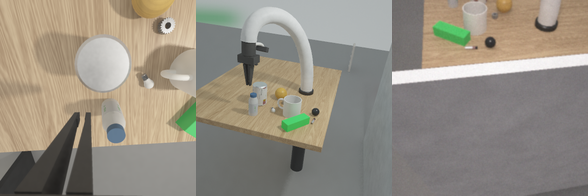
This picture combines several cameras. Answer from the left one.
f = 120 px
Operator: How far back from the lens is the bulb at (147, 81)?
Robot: 26.0 cm
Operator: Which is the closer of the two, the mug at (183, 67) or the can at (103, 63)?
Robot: The can
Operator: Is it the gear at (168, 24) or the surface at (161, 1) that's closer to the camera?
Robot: The surface at (161, 1)
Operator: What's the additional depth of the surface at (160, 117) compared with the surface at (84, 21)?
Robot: 7.6 cm
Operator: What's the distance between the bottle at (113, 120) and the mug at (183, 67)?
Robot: 16.0 cm
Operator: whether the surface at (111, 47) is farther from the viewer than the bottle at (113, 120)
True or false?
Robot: False
